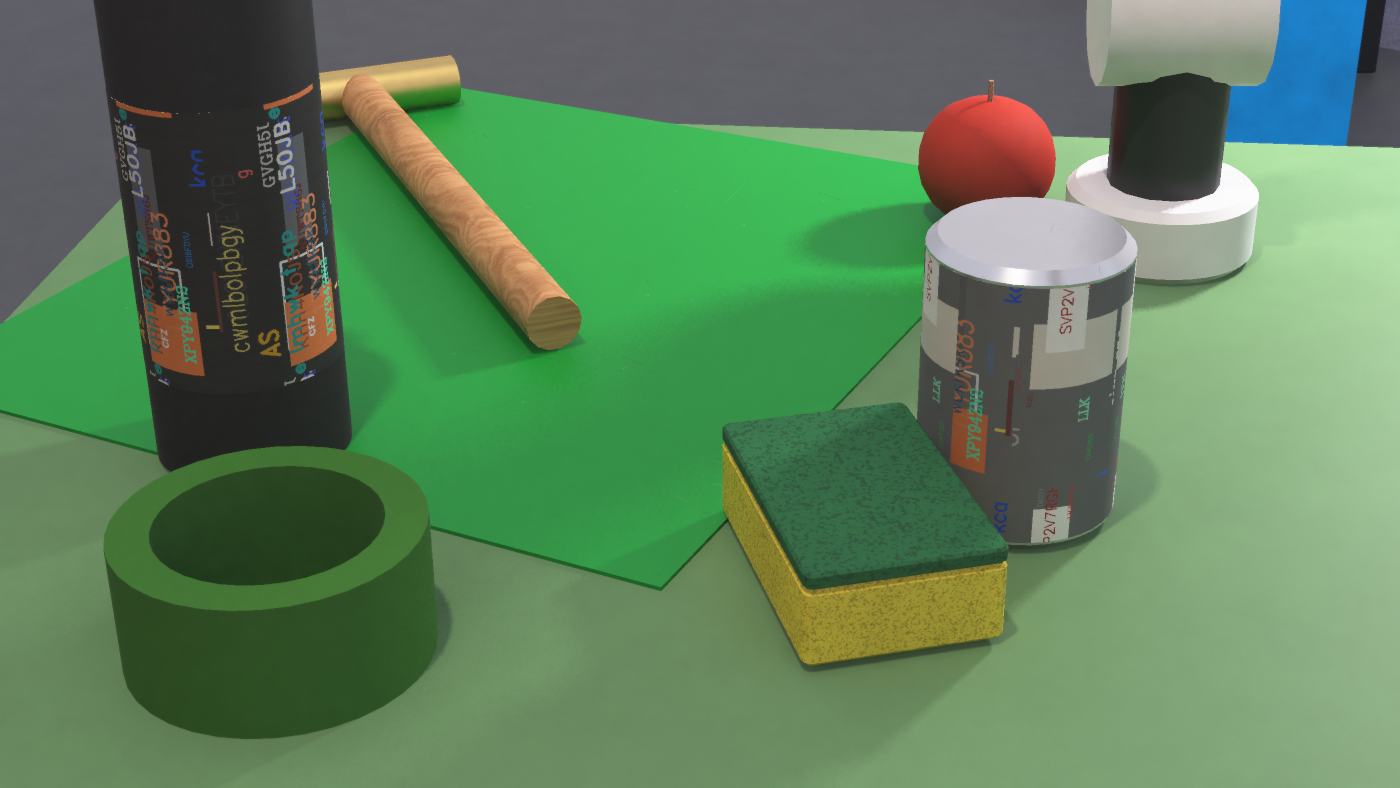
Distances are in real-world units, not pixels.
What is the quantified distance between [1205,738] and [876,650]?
10.9 cm

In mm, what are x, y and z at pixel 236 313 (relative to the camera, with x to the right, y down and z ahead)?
(-169, -29, 772)

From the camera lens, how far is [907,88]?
3298 millimetres

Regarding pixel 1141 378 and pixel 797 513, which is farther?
pixel 1141 378

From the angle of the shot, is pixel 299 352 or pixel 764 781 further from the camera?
pixel 299 352

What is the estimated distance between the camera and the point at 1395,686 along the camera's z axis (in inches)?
27.06

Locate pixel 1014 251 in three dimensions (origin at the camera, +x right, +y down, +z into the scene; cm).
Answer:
(10.8, -4.9, 72.8)

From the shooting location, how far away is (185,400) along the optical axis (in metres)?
0.791

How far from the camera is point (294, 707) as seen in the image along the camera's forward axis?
0.663 m

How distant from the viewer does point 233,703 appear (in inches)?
25.99

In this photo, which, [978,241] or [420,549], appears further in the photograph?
[978,241]

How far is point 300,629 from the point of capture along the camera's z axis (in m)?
0.651

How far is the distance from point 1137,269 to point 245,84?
0.428 metres

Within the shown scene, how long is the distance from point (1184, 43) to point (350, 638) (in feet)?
1.556

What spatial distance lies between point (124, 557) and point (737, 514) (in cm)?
21.6

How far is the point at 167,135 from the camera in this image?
2.430ft

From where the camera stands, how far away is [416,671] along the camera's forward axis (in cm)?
69.2
